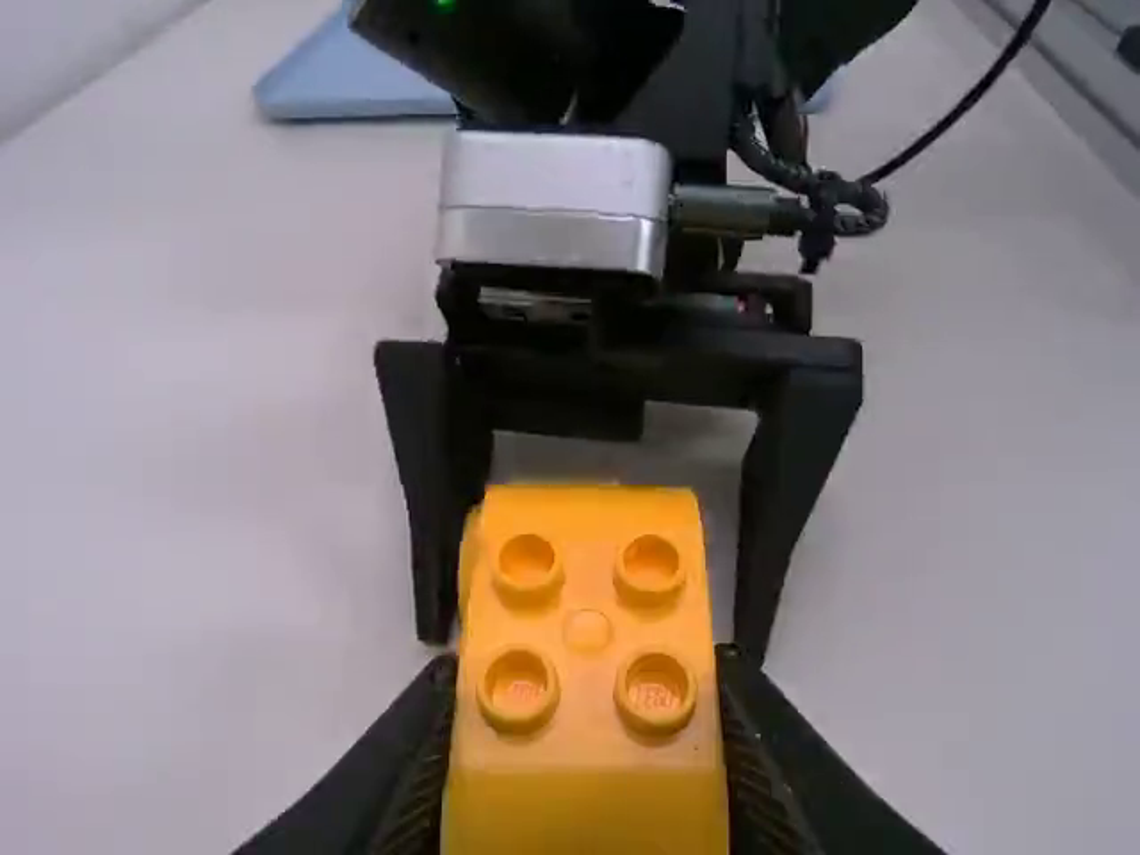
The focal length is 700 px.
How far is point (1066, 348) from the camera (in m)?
0.273
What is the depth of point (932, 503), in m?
0.225
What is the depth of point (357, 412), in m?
0.266
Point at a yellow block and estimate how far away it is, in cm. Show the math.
Position in the image: (588, 716)
Edges: (460, 670), (713, 670)
Size in the image = 713 − 460 = 253 px
Actual size ≈ 3.2 cm
Depth = focal length × actual size / size in the image = 700 × 3.2 / 253 = 8.9 cm
